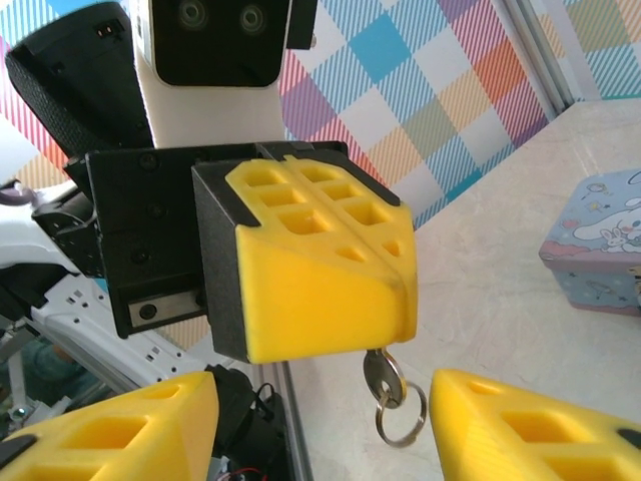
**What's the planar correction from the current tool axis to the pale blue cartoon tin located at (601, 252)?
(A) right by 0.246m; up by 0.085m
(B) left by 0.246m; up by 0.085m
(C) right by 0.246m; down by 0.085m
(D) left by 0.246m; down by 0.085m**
C

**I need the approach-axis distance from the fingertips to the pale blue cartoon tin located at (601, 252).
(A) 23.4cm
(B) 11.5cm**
A

